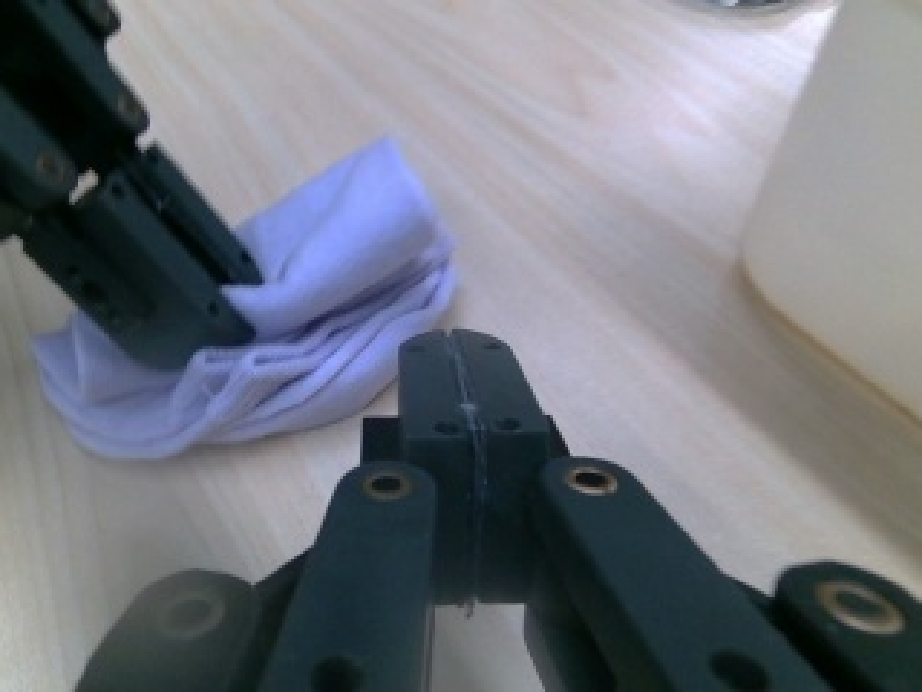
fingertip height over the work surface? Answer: I'd estimate 31 mm.
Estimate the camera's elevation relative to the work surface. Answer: The camera is at 128 mm.
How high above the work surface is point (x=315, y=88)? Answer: It's 0 mm up.
